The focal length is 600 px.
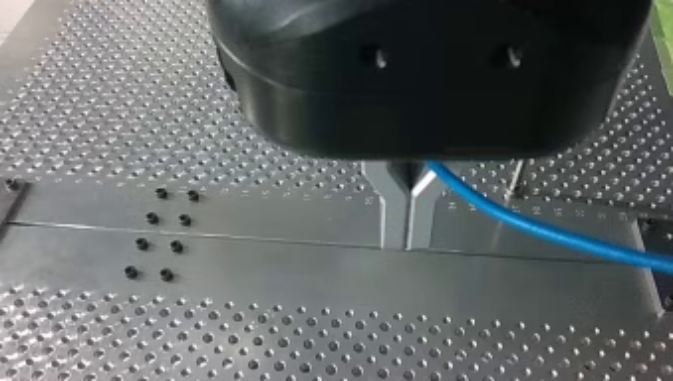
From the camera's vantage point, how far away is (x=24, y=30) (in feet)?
2.51

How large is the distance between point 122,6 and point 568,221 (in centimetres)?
60.9

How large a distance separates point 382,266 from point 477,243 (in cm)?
9.1

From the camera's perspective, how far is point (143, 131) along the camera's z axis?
641 mm

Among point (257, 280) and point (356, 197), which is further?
point (356, 197)

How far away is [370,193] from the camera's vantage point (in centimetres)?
58.2

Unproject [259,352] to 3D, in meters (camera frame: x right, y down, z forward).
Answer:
(-0.060, 0.127, 0.472)

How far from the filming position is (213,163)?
0.61 m

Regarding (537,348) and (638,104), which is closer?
(537,348)

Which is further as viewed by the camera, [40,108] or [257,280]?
[40,108]

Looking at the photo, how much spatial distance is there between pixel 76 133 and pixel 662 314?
58.2cm

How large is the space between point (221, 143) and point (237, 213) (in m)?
0.10

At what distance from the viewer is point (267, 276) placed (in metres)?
0.52

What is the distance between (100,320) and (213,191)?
6.09 inches

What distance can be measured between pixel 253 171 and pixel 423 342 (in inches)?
9.49

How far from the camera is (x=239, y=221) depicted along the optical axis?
560mm

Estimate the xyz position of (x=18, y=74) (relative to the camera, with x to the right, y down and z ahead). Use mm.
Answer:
(-360, -132, 706)

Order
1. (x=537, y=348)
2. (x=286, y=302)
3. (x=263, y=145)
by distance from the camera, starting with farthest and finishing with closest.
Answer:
1. (x=263, y=145)
2. (x=286, y=302)
3. (x=537, y=348)

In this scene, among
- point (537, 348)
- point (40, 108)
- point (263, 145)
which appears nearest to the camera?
point (537, 348)

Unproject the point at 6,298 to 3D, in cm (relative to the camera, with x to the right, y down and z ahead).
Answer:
(-27.1, 8.9, 50.9)

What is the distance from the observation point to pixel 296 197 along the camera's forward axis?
578 mm

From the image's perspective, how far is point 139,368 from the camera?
1.529 feet

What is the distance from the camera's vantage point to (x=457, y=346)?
473mm
